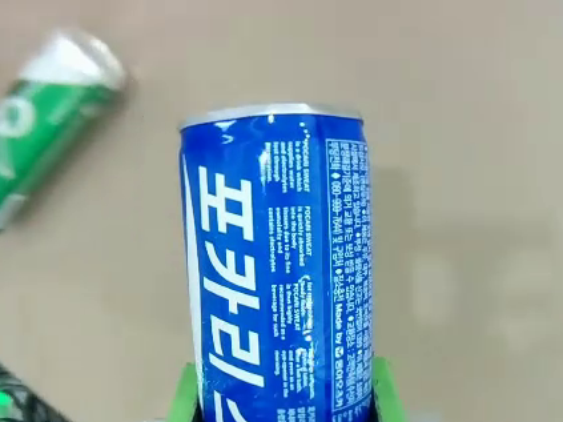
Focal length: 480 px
**Question:** Which one's further back, the slim blue korean-lettered aluminium can seen at (276, 308) or pixel (233, 51)?
**Answer:** Pixel (233, 51)

**Question:** distance from camera to pixel (317, 242) (inches)? Round it. Spell it out.
**Answer:** Four inches

**Question:** Where along the depth axis is pixel (362, 220), counting from the camera (inches)? Round it. Spell it out.
**Answer:** Four inches

**Question:** Pixel (454, 124) — depth (inches)? Round it. Spell it out.
**Answer:** Nine inches

**Question:** How far is pixel (8, 416) from me, looking through this camera (inches)? Round it. Spell it out.
**Answer:** Seventeen inches

